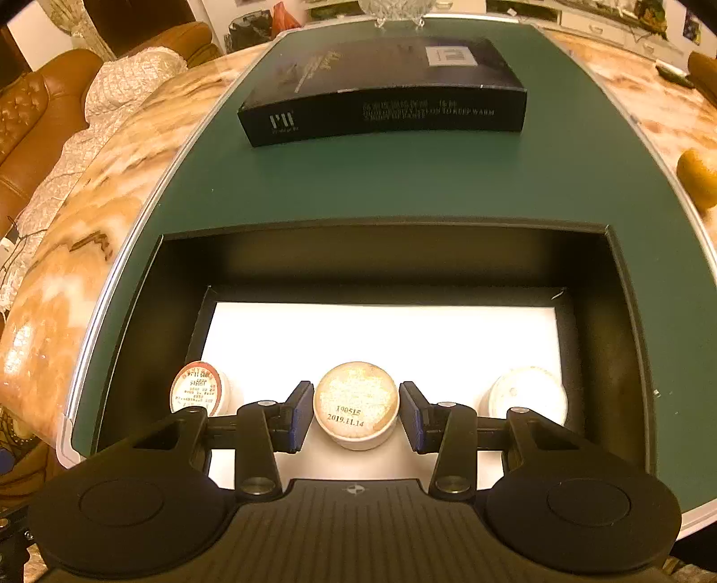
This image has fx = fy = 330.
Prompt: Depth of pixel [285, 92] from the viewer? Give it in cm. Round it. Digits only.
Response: 28

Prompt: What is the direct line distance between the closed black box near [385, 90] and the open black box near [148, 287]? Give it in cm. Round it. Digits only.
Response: 25

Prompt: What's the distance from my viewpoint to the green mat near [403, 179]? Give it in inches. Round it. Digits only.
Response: 10

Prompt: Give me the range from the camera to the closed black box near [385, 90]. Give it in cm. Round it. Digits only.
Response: 25

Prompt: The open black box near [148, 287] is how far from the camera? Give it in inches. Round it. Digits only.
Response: 7

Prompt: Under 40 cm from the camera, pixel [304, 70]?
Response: Yes.

